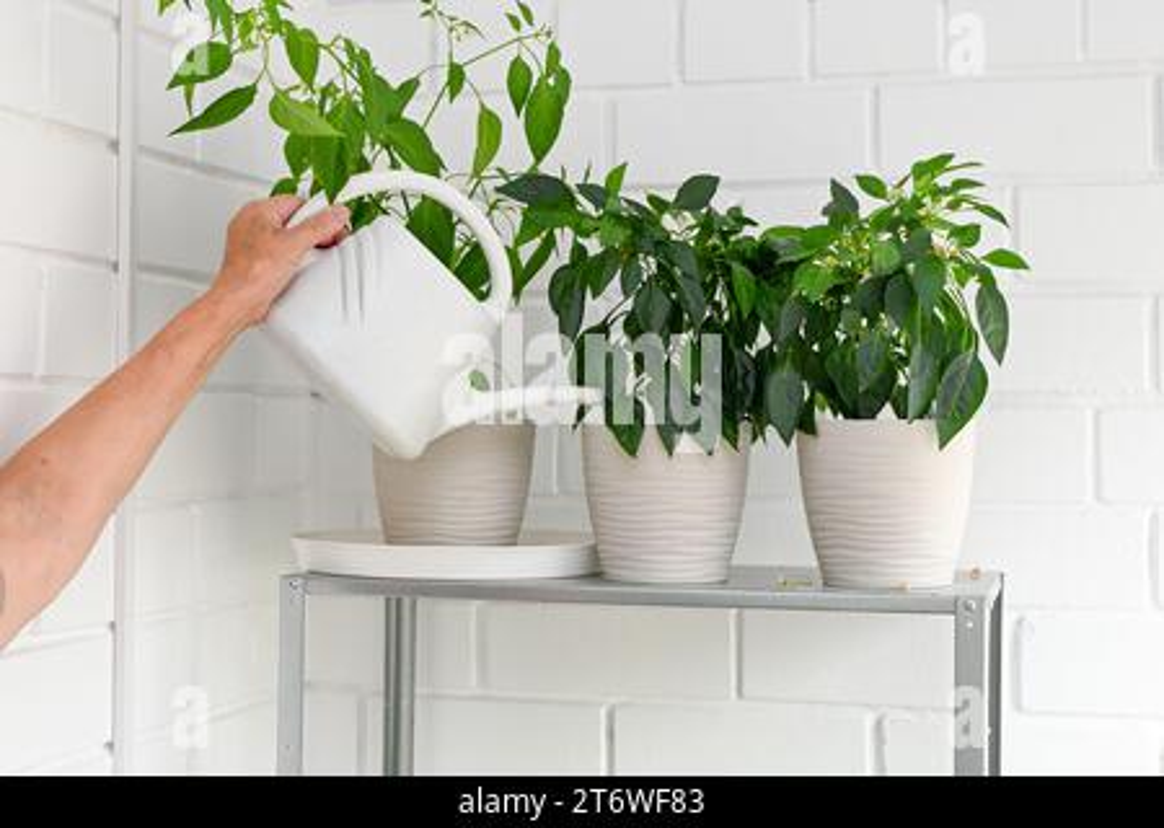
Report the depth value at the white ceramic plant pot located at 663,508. It's about 2355 mm away.
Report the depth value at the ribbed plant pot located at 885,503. It's about 2318 mm away.
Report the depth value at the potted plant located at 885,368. It's about 2313 mm away.
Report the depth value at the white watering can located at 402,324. It's about 2298 mm away.
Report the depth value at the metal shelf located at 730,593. It's about 2312 mm away.
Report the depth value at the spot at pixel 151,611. It's about 2516 mm away.
